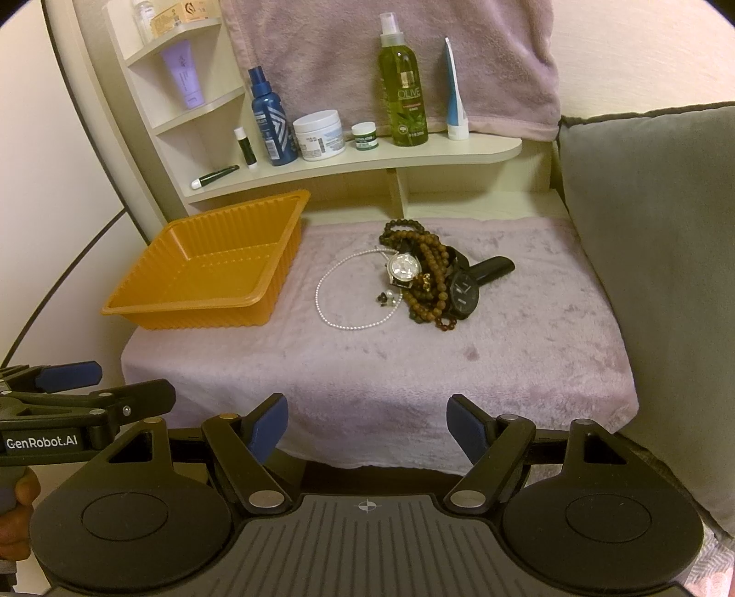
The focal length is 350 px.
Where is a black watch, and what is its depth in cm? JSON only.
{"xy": [464, 290], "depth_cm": 32.3}
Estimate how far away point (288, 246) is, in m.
0.414
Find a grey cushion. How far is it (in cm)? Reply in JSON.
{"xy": [653, 257], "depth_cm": 22.9}
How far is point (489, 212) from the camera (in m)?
0.447
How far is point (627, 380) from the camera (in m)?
0.246
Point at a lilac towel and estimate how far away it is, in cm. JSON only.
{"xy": [329, 57], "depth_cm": 36.2}
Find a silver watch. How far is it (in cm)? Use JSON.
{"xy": [403, 267], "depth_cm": 34.9}
